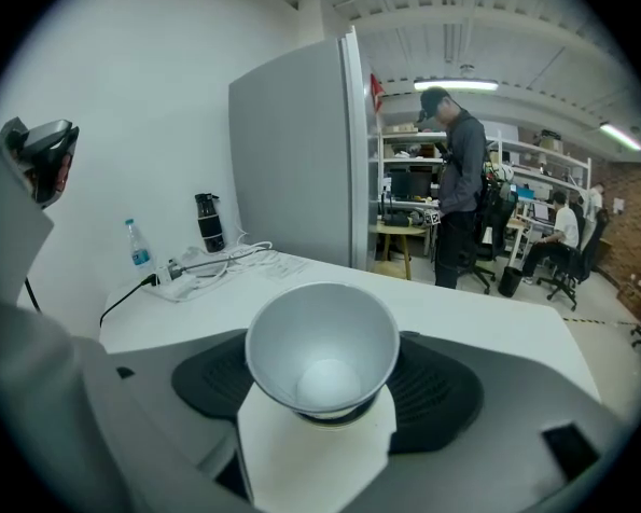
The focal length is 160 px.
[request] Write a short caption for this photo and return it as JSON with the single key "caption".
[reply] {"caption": "A wrist camera's view over a white table in a busy workshop"}
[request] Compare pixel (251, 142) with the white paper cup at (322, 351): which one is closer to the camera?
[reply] The white paper cup at (322, 351).
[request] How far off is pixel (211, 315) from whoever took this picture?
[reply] Roughly 30.2 centimetres.
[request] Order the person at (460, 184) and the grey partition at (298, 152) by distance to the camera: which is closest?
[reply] The grey partition.
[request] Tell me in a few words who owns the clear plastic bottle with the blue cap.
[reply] Can't tell from the photo.
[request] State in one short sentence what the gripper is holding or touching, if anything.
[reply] The gripper is holding a pale grey, round, open-topped cup.
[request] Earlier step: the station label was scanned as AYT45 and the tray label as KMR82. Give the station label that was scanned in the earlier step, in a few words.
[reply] AYT45
